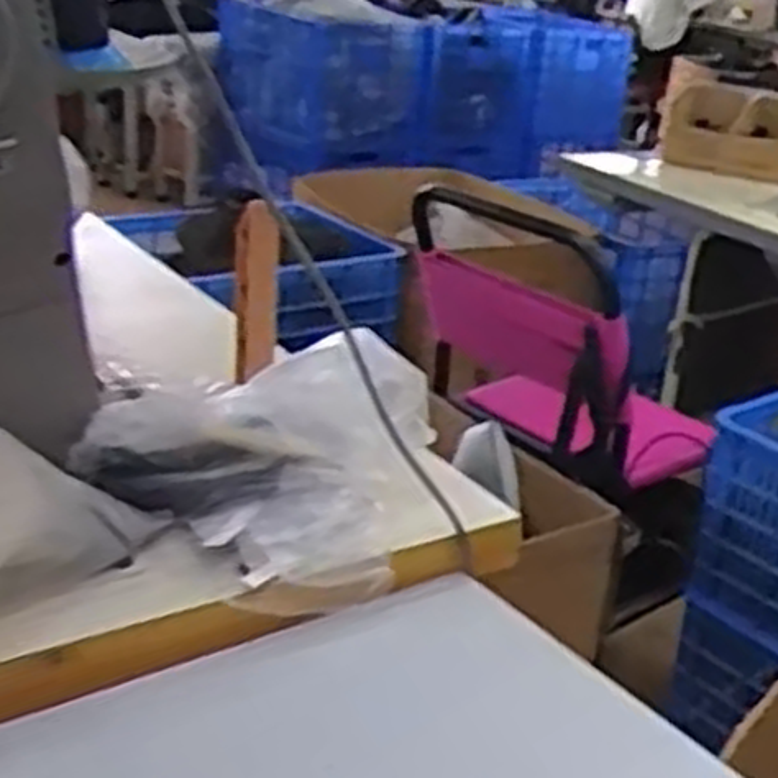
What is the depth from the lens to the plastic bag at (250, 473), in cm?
97.5
